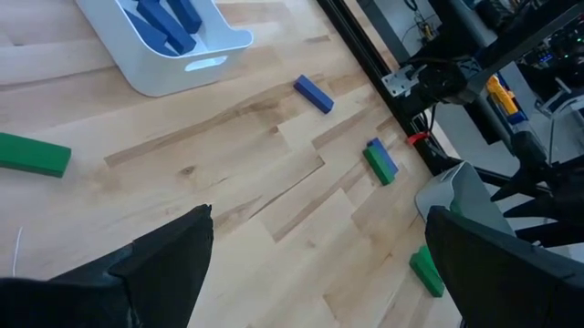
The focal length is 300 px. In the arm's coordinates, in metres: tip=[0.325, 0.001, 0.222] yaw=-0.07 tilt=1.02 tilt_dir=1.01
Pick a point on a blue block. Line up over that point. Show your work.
Blue block: pixel (305, 86)
Where the gripper would land: (156, 283)
Offset right in the image ≈ 0.160 m
Offset up in the image ≈ 0.317 m
Image right, in the arm's axes = (cos(yaw), sin(yaw)) = (cos(-0.07), sin(-0.07)) = (0.998, -0.070)
Image up, in the arm's axes = (-sin(yaw), cos(yaw)) = (0.070, 0.998)
Move = offset right × image right + offset up × image up = 0.160 × (0.998, -0.070) + 0.317 × (0.070, 0.998) = (0.182, 0.305) m
Goal = tip + move = (0.325, 0.001) + (0.182, 0.305) = (0.507, 0.306) m
Distance to move = √(0.182² + 0.305²) = 0.355 m
Lined up before moving (within 0.02 m)? 0.355 ≥ 0.02, so no
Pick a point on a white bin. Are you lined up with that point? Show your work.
White bin: pixel (159, 74)
Where the gripper would land: (156, 283)
Offset right in the image ≈ -0.052 m
Offset up in the image ≈ 0.193 m
Image right, in the arm's axes = (cos(yaw), sin(yaw)) = (cos(-0.07), sin(-0.07)) = (0.998, -0.070)
Image up, in the arm's axes = (-sin(yaw), cos(yaw)) = (0.070, 0.998)
Move = offset right × image right + offset up × image up = -0.052 × (0.998, -0.070) + 0.193 × (0.070, 0.998) = (-0.038, 0.196) m
Goal = tip + move = (0.325, 0.001) + (-0.038, 0.196) = (0.287, 0.197) m
Distance to move = √((-0.038)² + 0.196²) = 0.200 m
Lined up (within 0.02 m)? 0.200 ≥ 0.02, so no
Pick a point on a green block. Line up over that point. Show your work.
Green block: pixel (29, 155)
Where the gripper would land: (156, 283)
Offset right in the image ≈ -0.121 m
Offset up in the image ≈ 0.088 m
Image right, in the arm's axes = (cos(yaw), sin(yaw)) = (cos(-0.07), sin(-0.07)) = (0.998, -0.070)
Image up, in the arm's axes = (-sin(yaw), cos(yaw)) = (0.070, 0.998)
Move = offset right × image right + offset up × image up = -0.121 × (0.998, -0.070) + 0.088 × (0.070, 0.998) = (-0.115, 0.096) m
Goal = tip + move = (0.325, 0.001) + (-0.115, 0.096) = (0.210, 0.097) m
Distance to move = √((-0.115)² + 0.096²) = 0.150 m
Lined up before moving (within 0.02 m)? 0.150 ≥ 0.02, so no
